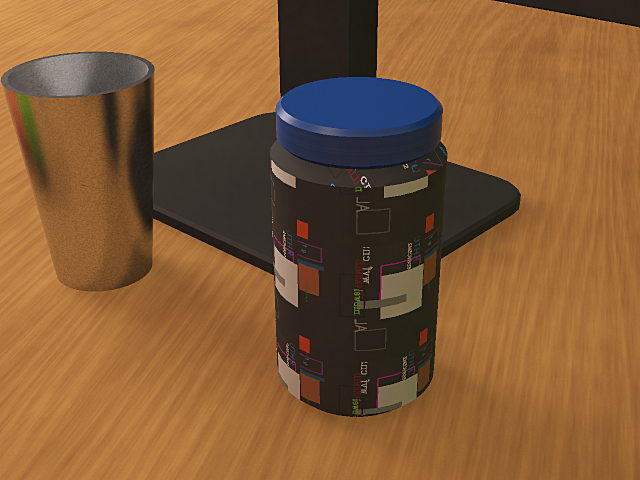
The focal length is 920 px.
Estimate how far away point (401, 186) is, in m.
0.328
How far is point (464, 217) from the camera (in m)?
0.520
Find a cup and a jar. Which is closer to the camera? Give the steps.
Cup: pixel (89, 161), depth: about 42.9 cm
Jar: pixel (357, 242), depth: about 33.5 cm
Depths: 33.5 < 42.9
Answer: jar
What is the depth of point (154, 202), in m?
0.540
